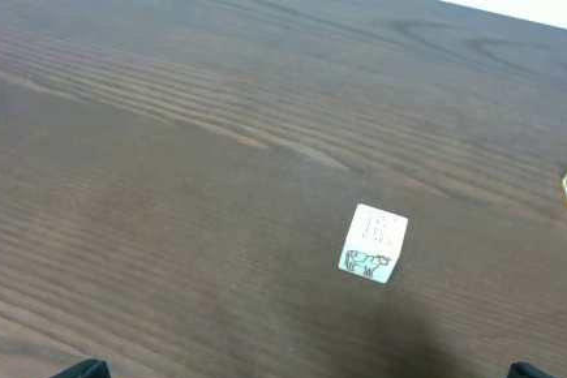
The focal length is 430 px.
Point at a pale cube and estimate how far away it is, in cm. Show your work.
Position in the image: (374, 244)
Endpoints: (362, 276), (384, 211)
Apparent size = √((384 - 362)² + (276 - 211)²) = 69 px
Physical size ≈ 4.0 cm
Depth = focal length × physical size / apparent size = 430 × 4.0 / 69 = 24.9 cm
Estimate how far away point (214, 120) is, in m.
0.327
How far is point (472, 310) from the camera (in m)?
0.245
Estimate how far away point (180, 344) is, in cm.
21.4
